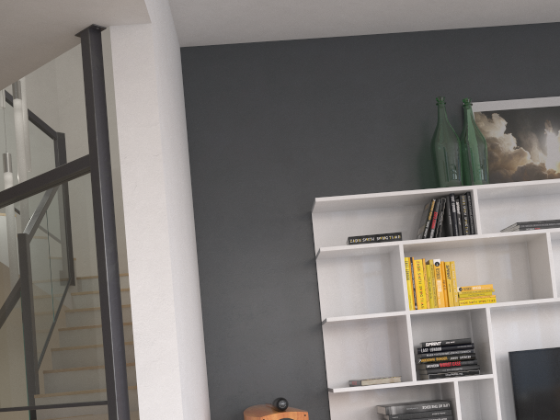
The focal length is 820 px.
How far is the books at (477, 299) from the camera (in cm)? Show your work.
Endpoints: (458, 301), (495, 299)
Real span ≈ 19.1 cm
Span in pixels = √((495 - 458)² + (301 - 299)²) = 37 px
Distance from the camera = focal length · real span / span in pixels = 820 · 19.1 / 37 = 423.3 cm
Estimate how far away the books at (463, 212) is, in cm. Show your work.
Endpoints: (461, 194), (467, 234)
Real span ≈ 21.3 cm
Span in pixels = √((467 - 461)² + (234 - 194)²) = 40 px
Distance from the camera = focal length · real span / span in pixels = 820 · 21.3 / 40 = 436.6 cm
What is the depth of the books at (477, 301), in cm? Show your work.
Endpoints: (458, 302), (496, 298)
Real span ≈ 19.2 cm
Span in pixels = √((496 - 458)² + (302 - 298)²) = 38 px
Distance from the camera = focal length · real span / span in pixels = 820 · 19.2 / 38 = 414.3 cm
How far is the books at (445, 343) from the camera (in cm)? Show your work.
Endpoints: (418, 345), (472, 341)
Real span ≈ 27.5 cm
Span in pixels = √((472 - 418)² + (345 - 341)²) = 54 px
Distance from the camera = focal length · real span / span in pixels = 820 · 27.5 / 54 = 417.6 cm
